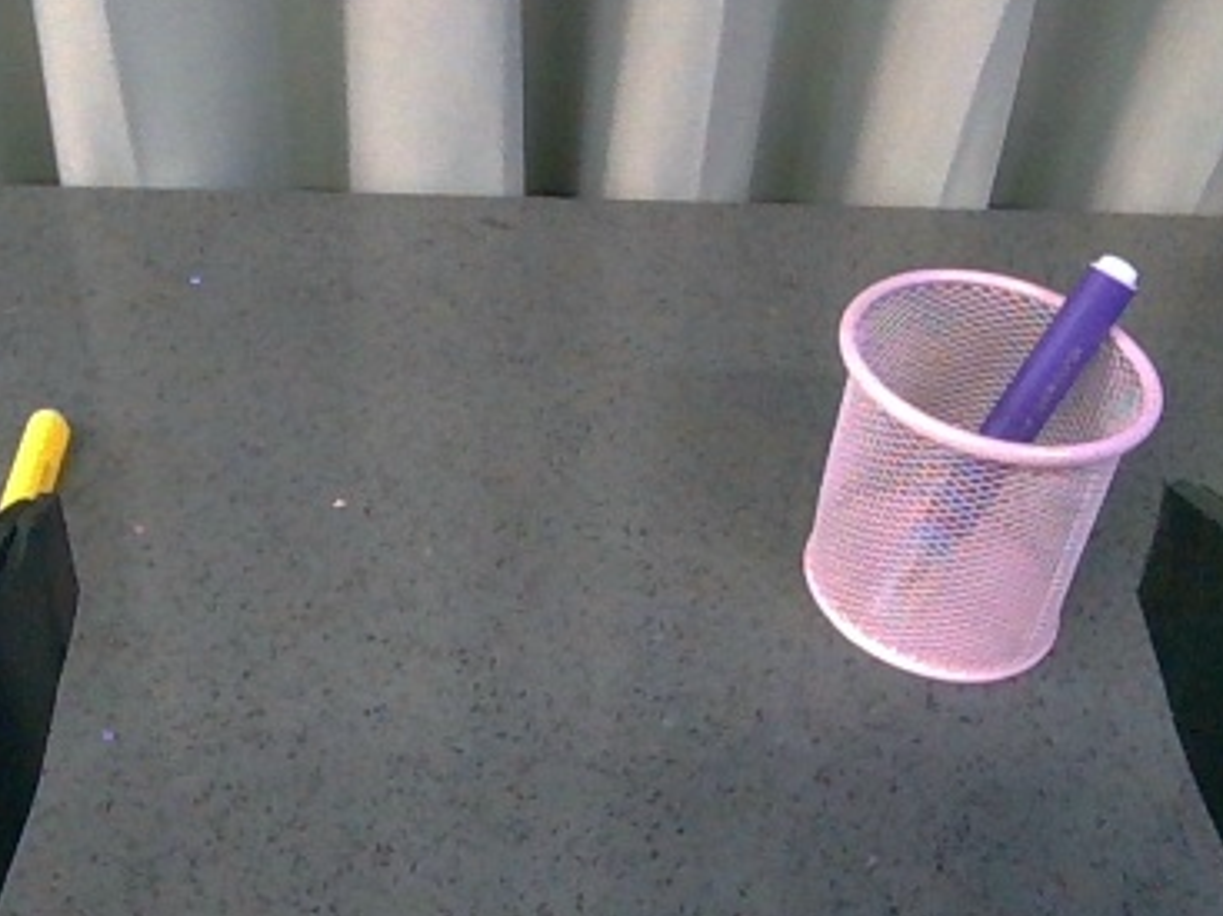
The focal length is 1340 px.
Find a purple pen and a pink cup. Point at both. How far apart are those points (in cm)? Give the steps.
Purple pen: at (1104, 291), depth: about 38.4 cm
Pink cup: at (948, 541), depth: about 37.9 cm
Offset across the image: about 8.6 cm
Depth offset = 38.4 - 37.9 = 0.5 cm
Distance = sqrt(offset across the image^2 + depth offset^2) = sqrt(8.6^2 + 0.5^2) = 8.6 cm
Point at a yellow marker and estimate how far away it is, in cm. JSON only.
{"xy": [44, 444], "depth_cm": 47.2}
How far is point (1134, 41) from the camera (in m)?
0.655
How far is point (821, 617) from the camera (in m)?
0.427
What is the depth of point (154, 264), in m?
0.608
